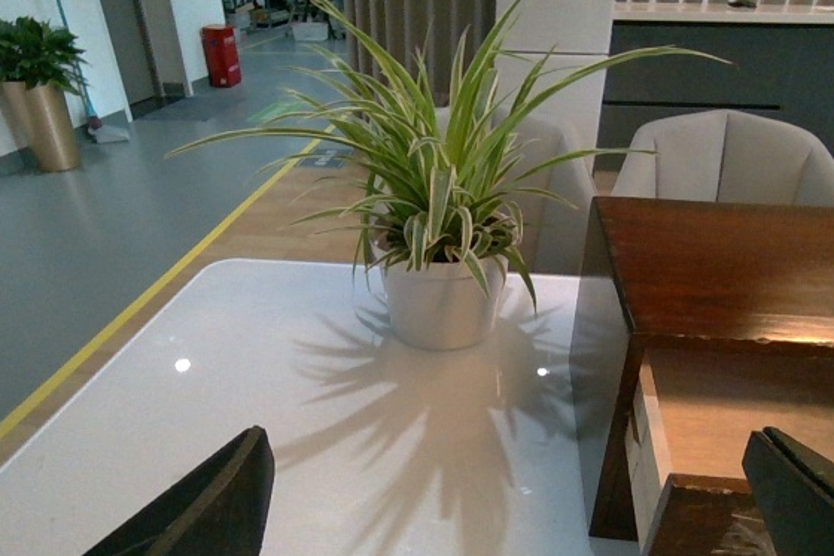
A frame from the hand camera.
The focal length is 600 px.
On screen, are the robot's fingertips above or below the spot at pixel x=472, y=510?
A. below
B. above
B
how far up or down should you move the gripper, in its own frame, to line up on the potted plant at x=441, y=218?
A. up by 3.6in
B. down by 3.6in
B
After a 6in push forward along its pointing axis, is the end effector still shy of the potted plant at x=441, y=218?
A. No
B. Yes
B
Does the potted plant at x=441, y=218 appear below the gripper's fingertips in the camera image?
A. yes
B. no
B
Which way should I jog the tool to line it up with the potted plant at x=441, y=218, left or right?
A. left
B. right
A
